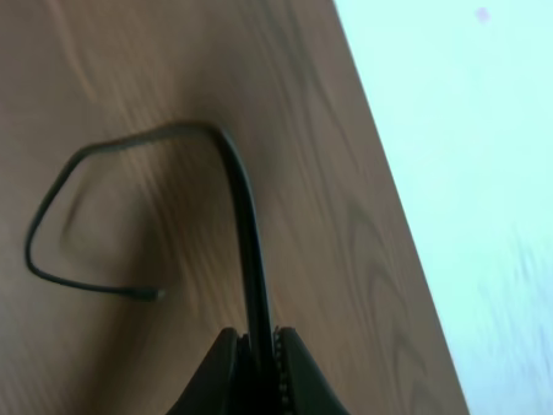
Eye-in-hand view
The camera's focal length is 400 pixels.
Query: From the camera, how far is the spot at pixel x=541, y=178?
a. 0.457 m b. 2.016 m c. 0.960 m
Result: a. 0.457 m
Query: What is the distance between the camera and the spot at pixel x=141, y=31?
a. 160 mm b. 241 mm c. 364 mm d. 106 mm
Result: c. 364 mm
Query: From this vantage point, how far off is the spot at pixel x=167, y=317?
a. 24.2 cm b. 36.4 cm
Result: b. 36.4 cm
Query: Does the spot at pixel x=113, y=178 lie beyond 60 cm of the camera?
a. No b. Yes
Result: a. No
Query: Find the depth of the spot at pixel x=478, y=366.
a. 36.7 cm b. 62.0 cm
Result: b. 62.0 cm
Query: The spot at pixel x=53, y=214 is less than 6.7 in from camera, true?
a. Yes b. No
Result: b. No
